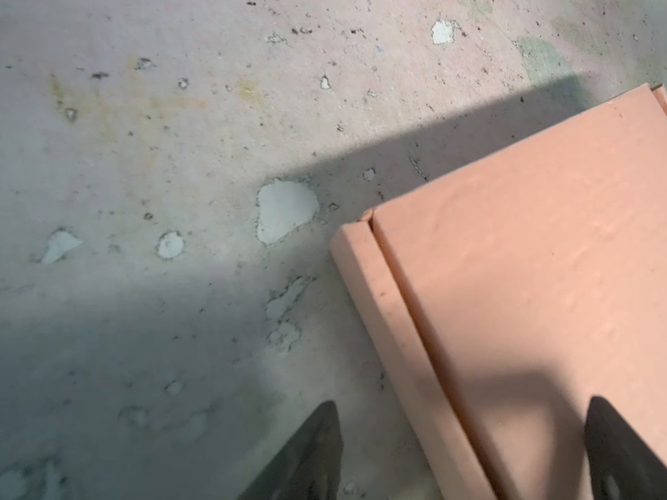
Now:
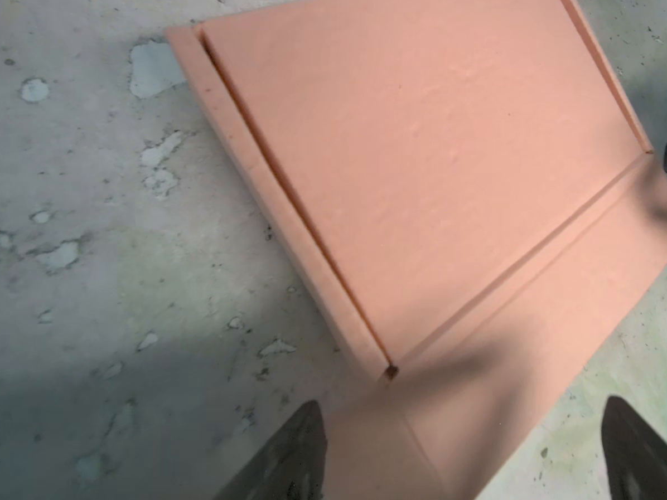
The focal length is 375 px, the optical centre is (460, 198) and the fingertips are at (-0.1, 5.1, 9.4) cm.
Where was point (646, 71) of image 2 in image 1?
out of view
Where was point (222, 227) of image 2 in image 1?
[339, 381]
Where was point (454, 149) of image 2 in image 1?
[609, 321]
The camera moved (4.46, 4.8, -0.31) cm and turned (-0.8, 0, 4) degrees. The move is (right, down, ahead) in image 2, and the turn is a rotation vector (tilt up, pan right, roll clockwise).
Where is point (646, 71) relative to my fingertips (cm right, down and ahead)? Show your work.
Same point in image 1: out of view, so can't triangulate
Estimated depth ≈ 26.5 cm
Right of the camera ≈ 13.2 cm
Down from the camera ≈ -8.4 cm
From the fingertips = (right, down, depth) - fingertips = (13.2, -8.4, 26.5) - (-0.1, 5.1, 9.4) = (13.3, -13.5, 17.1) cm
Between the fingers? no
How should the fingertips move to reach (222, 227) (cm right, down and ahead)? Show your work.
Same point in image 1: (339, 381)
Lens distortion: small
With the camera's turn undone = (339, 381) rotated by (0.8, 0, -4) degrees = (353, 382)
Shift in y = 382 - 227 = 155 px
Pixels from centre = 382 - 198 = 184 px
Depth = (focal length · move down - pixels from centre · move ahead) / shift = (375 · 4.8 - 184 · (-0.31)) / 155 = (1800 - (-57.04)) / 155 = 1857.04 / 155 = 12.0 cm
Right of the camera = (x - centre x) · depth / focal length = (222 - 460) · 12.0 / 375 = -7.6 cm
Down from the camera = (y - centre y) · depth / focal length = (227 - 198) · 12.0 / 375 = 0.9 cm
From the fingertips = (right, down, depth) - fingertips = (-7.6, 0.9, 12.0) - (-0.1, 5.1, 9.4) = (-7.5, -4.2, 2.6) cm
Between the fingers? no
